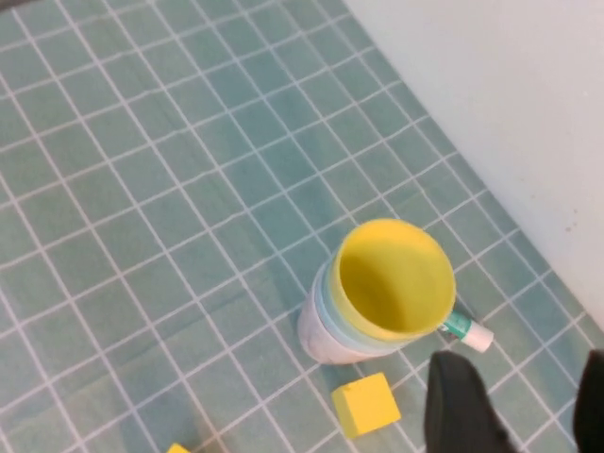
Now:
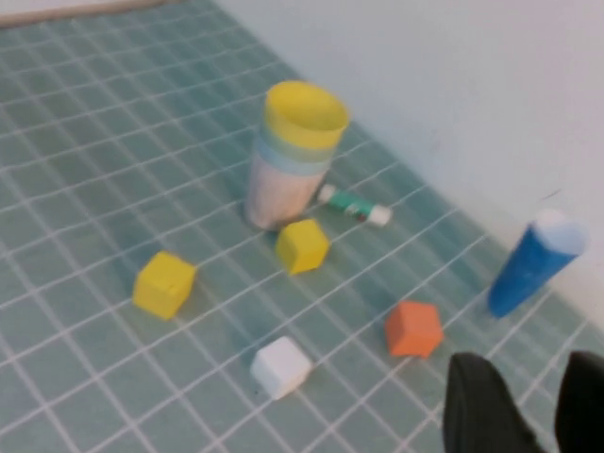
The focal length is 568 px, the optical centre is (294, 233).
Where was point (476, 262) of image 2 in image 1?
hidden
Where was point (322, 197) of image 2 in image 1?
hidden
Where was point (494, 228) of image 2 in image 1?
out of view
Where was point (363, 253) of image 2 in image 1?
hidden
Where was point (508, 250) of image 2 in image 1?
out of view
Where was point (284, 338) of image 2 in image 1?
out of view
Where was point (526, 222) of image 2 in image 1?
out of view
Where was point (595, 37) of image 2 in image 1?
out of view
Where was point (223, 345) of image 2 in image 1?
out of view
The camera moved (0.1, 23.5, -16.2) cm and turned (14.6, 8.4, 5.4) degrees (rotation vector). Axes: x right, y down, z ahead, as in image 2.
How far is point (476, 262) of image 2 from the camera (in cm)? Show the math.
Same point in image 1: hidden, so can't triangulate
Depth by eye ~ 64.9 cm
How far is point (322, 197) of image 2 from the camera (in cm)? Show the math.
Same point in image 1: hidden, so can't triangulate
Depth by eye ~ 63.8 cm
